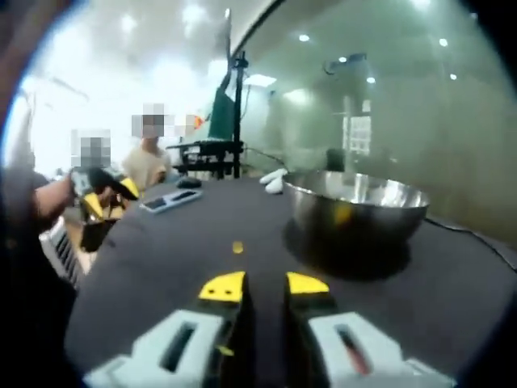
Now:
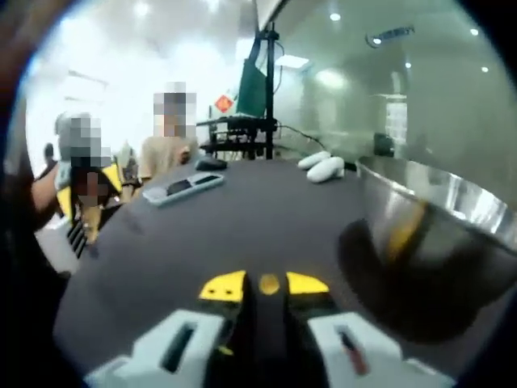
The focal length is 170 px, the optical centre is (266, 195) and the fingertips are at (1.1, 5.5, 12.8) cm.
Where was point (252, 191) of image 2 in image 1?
[224, 203]
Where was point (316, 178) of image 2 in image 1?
[271, 190]
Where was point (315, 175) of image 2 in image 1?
[271, 188]
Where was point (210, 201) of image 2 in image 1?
[191, 212]
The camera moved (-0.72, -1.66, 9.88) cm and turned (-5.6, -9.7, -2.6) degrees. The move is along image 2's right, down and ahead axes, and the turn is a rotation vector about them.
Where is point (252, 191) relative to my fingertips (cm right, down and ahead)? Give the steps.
Same point in image 1: (224, 203)
Lens distortion: small
Without the rotation = (224, 203) rotated by (5.6, 9.7, 2.6) degrees = (254, 185)
Disparity in y = 185 - 191 = -6 px, too small to triangulate
Depth ~ 30.2 cm
Right of the camera = (x - centre x) * depth / focal length = (252 - 266) * 30.2 / 170 = -2.5 cm
Down from the camera = (y - centre y) * depth / focal length = (191 - 195) * 30.2 / 170 = -0.7 cm
Offset = (right, down, depth) - fingertips = (-2.5, -0.7, 30.2) - (1.1, 5.5, 12.8) = (-3.6, -6.2, 17.4) cm
Between the fingers? no
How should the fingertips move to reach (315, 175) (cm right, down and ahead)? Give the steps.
Same point in image 1: (271, 188)
Lens distortion: too large to triangulate
Depth ~ 35.8 cm
Right of the camera ~ 10.8 cm
Down from the camera ~ -4.5 cm
Offset = (right, down, depth) - fingertips = (10.8, -4.5, 35.8) - (1.1, 5.5, 12.8) = (9.7, -10.0, 23.0) cm
Between the fingers? no
